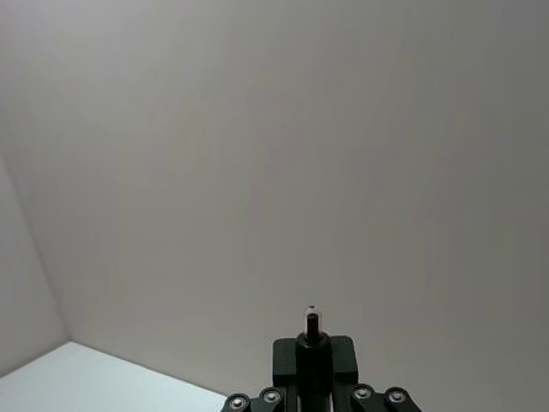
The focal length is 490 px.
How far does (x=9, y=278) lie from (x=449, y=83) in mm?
841

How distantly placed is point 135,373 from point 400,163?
23.61 inches

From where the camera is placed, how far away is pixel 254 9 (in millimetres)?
440

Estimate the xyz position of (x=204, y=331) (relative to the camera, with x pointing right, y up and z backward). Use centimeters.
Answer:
(-9.5, -17.1, -66.9)

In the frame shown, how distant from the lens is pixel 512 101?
1.063ft

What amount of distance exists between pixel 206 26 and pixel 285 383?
416mm

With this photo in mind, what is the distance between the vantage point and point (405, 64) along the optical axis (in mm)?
366

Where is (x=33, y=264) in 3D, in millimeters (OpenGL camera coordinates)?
(-445, -109, -920)

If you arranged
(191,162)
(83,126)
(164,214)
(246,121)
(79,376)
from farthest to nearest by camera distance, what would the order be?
(79,376) > (83,126) > (164,214) > (191,162) > (246,121)

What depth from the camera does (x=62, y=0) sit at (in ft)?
2.032

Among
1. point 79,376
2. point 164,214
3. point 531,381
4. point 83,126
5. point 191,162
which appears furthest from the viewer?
point 79,376

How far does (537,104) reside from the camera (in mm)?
315

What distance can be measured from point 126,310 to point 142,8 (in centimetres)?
46.8

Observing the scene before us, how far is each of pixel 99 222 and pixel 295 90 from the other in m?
0.438

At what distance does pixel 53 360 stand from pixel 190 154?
57.1cm

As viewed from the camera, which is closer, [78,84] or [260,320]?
[260,320]

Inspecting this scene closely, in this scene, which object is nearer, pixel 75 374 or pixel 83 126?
pixel 83 126

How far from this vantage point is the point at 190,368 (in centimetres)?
72.1

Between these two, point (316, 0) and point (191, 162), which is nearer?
point (316, 0)

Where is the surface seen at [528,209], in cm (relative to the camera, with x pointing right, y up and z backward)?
(18.3, -0.2, -34.0)

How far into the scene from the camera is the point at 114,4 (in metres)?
0.562

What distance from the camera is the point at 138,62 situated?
56.8 centimetres

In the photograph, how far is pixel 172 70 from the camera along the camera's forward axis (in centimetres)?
53.7
